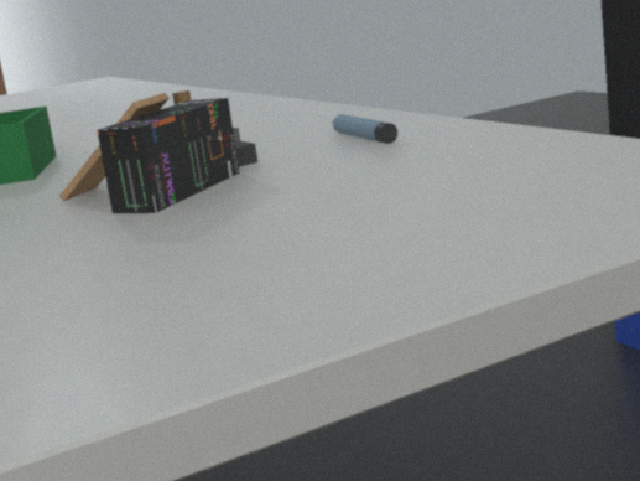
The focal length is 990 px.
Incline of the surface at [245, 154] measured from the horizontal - 90°
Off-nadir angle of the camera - 75°
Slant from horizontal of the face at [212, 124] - 90°
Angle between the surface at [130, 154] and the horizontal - 90°
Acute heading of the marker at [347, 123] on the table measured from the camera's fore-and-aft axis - 22°
